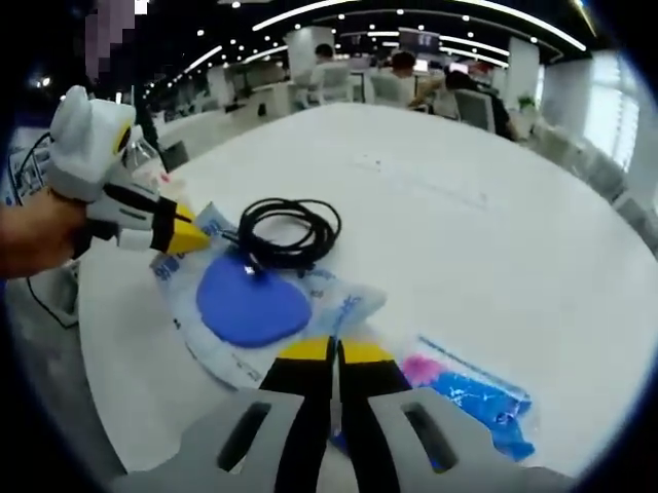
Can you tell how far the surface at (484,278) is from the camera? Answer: Estimated at 18 centimetres.
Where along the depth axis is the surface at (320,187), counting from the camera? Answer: 32 centimetres from the camera.
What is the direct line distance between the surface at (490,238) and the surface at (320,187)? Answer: My estimate is 25 centimetres.
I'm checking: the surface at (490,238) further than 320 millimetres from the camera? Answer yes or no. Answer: no
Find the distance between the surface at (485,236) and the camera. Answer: Around 23 centimetres.
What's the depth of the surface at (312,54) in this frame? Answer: Maybe 334 centimetres.
